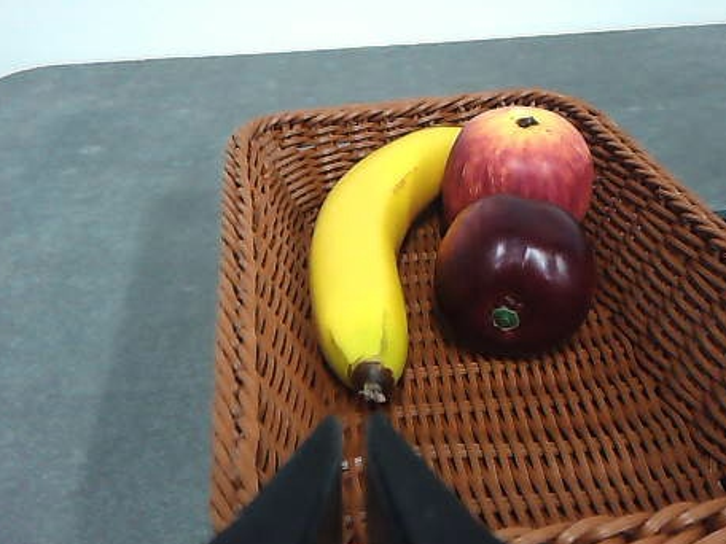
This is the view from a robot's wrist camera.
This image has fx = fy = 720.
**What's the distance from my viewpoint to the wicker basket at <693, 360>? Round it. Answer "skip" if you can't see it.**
Roughly 27 centimeters

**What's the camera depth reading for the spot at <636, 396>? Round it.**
Roughly 28 centimeters

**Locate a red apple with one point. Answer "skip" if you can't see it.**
<518, 159>

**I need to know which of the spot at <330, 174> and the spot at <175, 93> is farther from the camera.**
The spot at <175, 93>

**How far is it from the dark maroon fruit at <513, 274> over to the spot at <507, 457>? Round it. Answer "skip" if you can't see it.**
Roughly 7 centimeters

